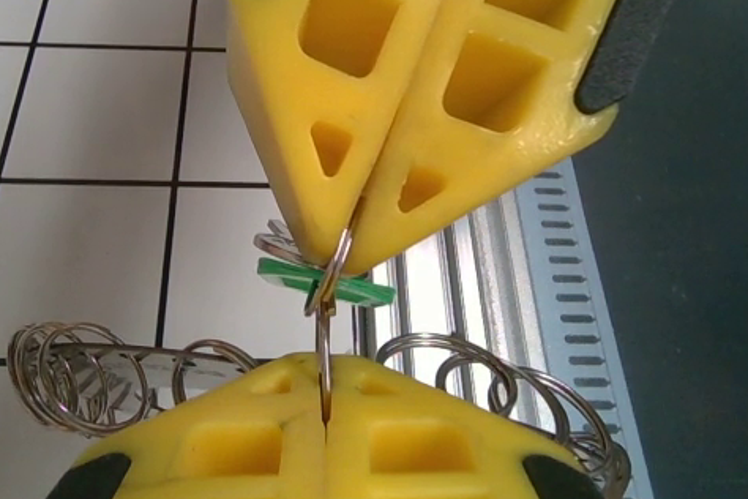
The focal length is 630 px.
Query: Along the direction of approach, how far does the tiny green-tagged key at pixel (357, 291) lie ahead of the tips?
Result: 1.4 centimeters
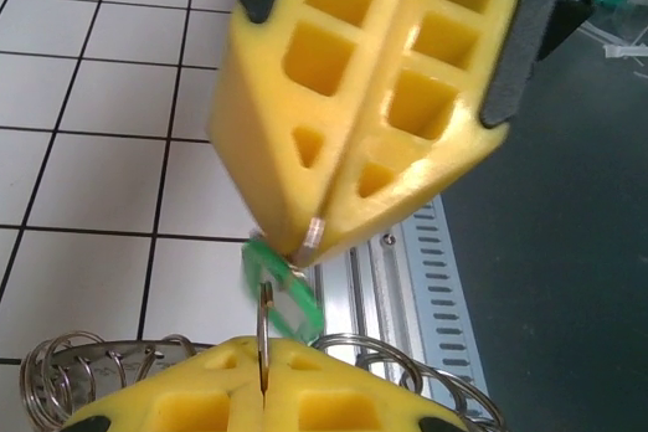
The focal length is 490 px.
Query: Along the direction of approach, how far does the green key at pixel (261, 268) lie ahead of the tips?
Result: 1.2 centimeters
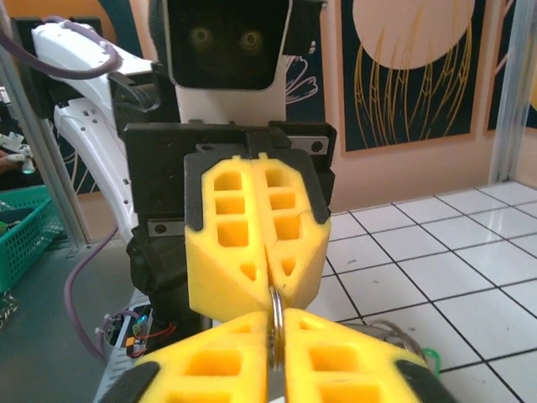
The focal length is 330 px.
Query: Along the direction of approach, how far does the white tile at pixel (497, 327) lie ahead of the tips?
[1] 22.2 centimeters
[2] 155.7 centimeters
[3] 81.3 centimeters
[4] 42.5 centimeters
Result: 1
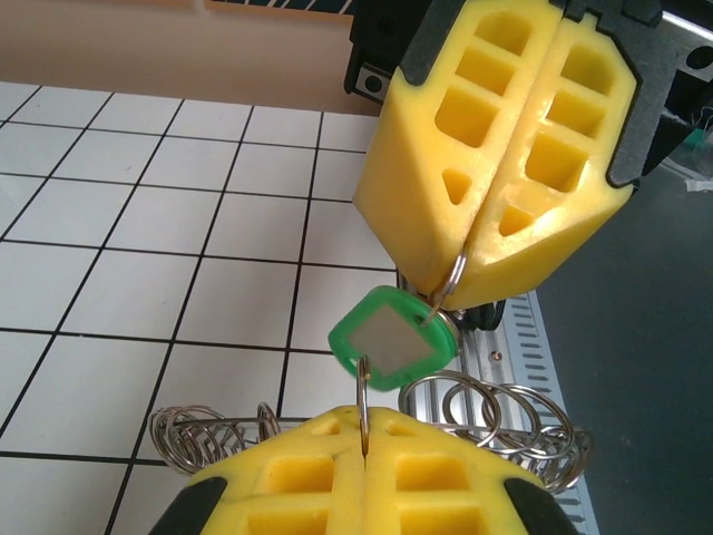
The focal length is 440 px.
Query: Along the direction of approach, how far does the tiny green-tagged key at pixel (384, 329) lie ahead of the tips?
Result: 0.7 centimeters
